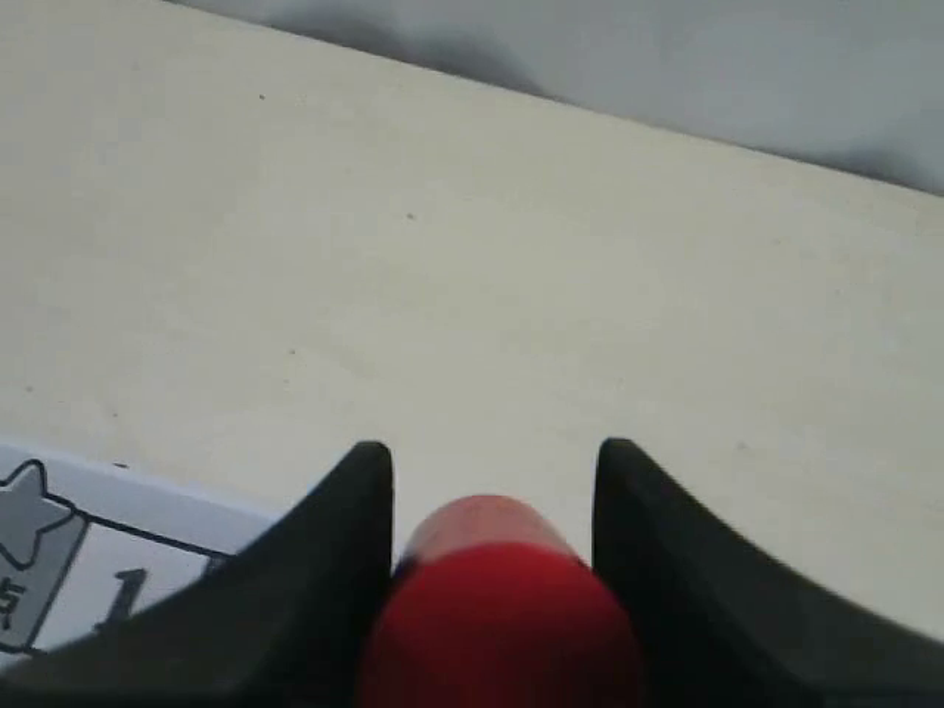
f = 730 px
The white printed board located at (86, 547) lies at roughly 26.8cm from the camera.
